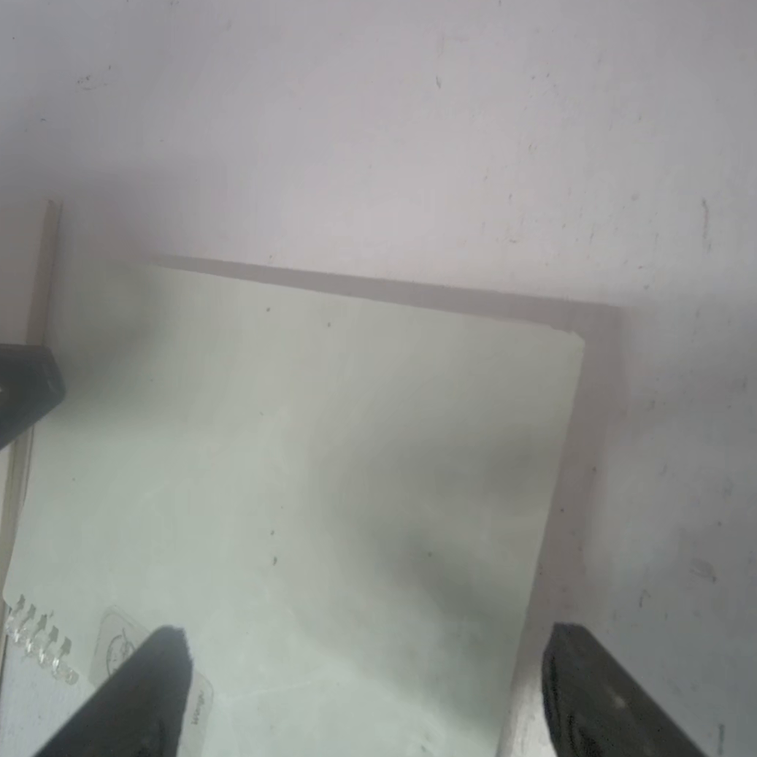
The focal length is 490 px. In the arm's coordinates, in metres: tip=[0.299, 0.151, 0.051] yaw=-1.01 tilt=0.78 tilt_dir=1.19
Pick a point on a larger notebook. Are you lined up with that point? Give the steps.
Larger notebook: pixel (292, 476)
Spot straight below the gripper: (402, 589)
Error right in the picture ≈ -0.035 m
Error up in the picture ≈ 0.024 m
Picture right, in the arm's axes = (cos(yaw), sin(yaw)) = (cos(-1.01), sin(-1.01)) = (0.532, -0.847)
Picture up, in the arm's axes = (-sin(yaw), cos(yaw)) = (0.847, 0.532)
Move = error right * picture right + error up * picture up = -0.035 * (0.532, -0.847) + 0.024 * (0.847, 0.532) = (0.002, 0.042) m
New position = tip + move = (0.299, 0.151) + (0.002, 0.042) = (0.301, 0.193) m
Length of the move = sqrt(0.002^2 + 0.042^2) = 0.042 m
Lined up (within 0.02 m)? 0.042 >= 0.02, so no
